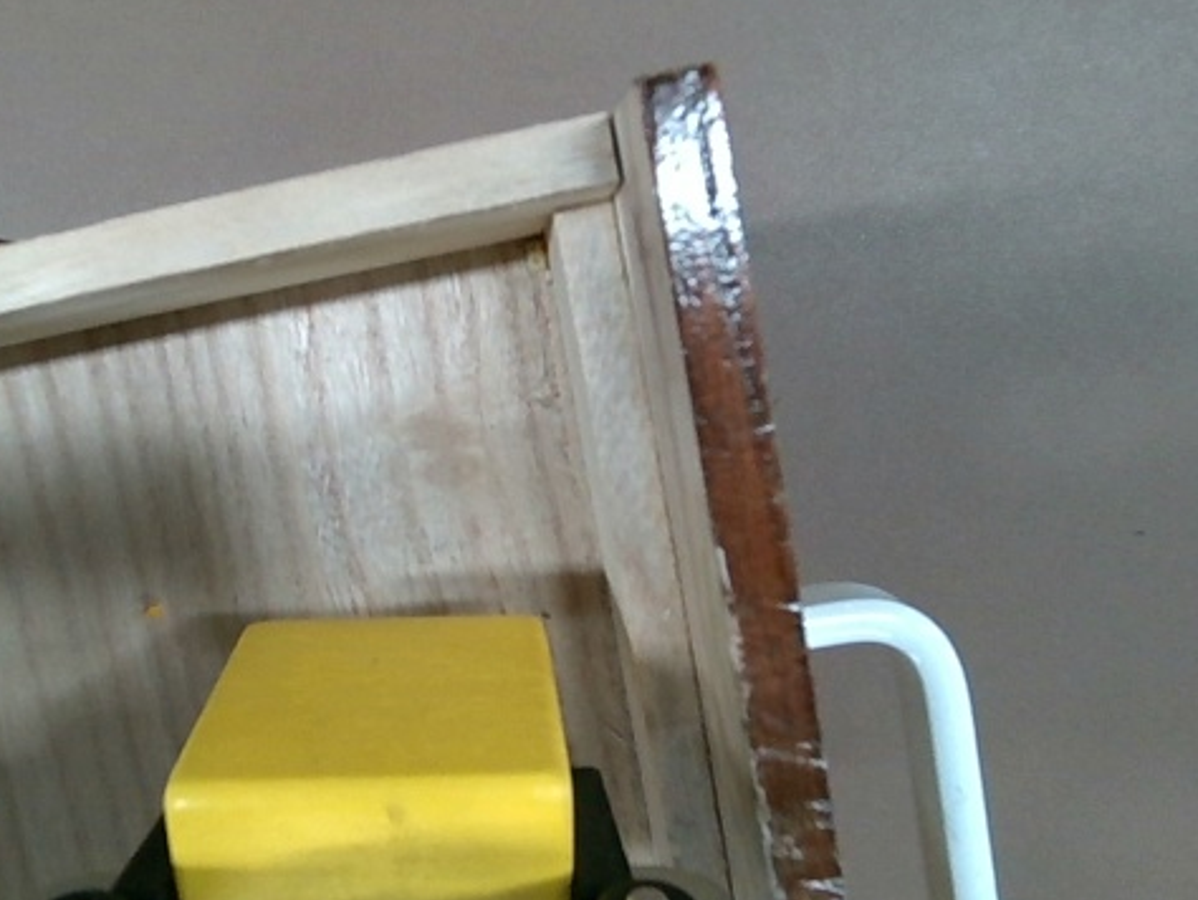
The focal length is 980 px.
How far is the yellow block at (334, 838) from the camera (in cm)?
12.1
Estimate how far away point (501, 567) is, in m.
0.191
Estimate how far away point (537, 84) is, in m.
0.291
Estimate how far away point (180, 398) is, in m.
0.191
